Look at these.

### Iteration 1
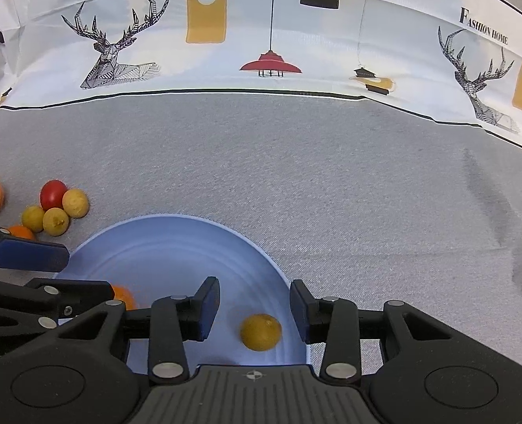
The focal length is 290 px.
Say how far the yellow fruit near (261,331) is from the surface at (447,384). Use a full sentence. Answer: The Euclidean distance from the yellow fruit near (261,331) to the surface at (447,384) measures 14.6 centimeters.

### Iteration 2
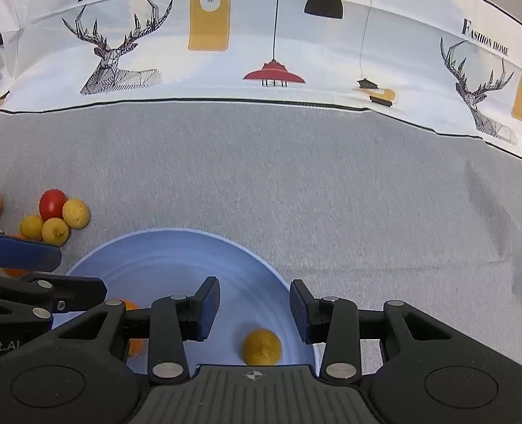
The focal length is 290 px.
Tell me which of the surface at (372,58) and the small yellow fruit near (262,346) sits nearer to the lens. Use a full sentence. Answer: Looking at the surface at (372,58) and the small yellow fruit near (262,346), what sits nearer the lens is the small yellow fruit near (262,346).
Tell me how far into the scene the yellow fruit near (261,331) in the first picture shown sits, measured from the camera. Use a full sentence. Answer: The depth of the yellow fruit near (261,331) in the first picture shown is 18.0 centimeters.
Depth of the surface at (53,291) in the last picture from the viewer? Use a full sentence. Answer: Measured from the camera, the surface at (53,291) in the last picture is 10.2 centimeters away.
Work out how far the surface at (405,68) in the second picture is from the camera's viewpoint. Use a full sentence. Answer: The range from the camera to the surface at (405,68) in the second picture is 39.5 centimeters.
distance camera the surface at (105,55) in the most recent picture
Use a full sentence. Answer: From where the picture was taken, the surface at (105,55) in the most recent picture is about 36.9 centimeters away.
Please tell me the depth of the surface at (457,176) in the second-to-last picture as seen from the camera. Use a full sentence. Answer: The z-distance from the camera to the surface at (457,176) in the second-to-last picture is 28.4 centimeters.
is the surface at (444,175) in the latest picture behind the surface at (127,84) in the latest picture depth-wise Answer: no
